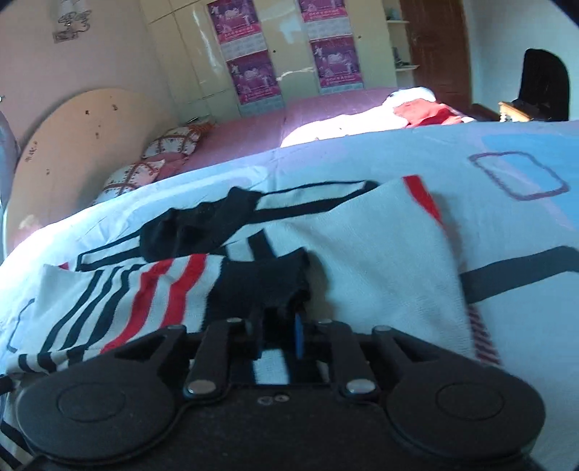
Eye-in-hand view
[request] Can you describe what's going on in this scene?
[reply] A white garment with dark and red stripes lies partly folded on a pale, flat surface, with a black gripper right up against it. Behind it is a room with a pink surface, patterned cushions, a cabinet with purple decorated panels and a brown door.
[request] Which would the camera see as farther away: the point seen at (144, 290) or the pink bed seen at (289, 119)?
[reply] the pink bed
[request] Who's farther from the camera here, the sweater seen at (380, 261) or pixel (284, 79)?
[reply] pixel (284, 79)
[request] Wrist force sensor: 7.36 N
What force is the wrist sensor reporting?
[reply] The wrist sensor is reporting 7.36 N.
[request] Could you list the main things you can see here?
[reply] I can see a striped garment on a pale surface, a black gripper, a pink surface with patterned cushions, a cabinet with purple panels and a brown door.
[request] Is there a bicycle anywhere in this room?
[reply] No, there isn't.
[request] Pixel (486, 96) vs pixel (434, 106): how much deeper into the scene is the first?
[reply] about 1.16m
